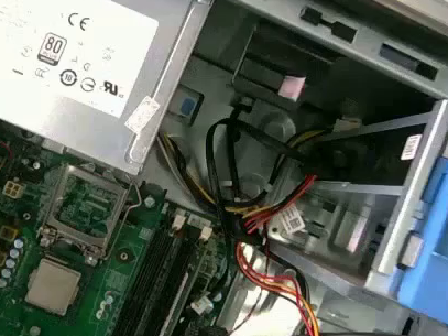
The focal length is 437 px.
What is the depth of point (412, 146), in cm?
19.2
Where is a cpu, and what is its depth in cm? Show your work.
Pixel: (52, 284)
Edge pixels: (30, 275), (77, 295)
Span in pixels = √((77 − 30)² + (295 − 275)²) = 51 px
True span ≈ 3.5 cm
Depth = focal length × true span / span in pixels = 437 × 3.5 / 51 = 30.0 cm
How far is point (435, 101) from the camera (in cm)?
20.4
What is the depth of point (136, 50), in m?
0.195
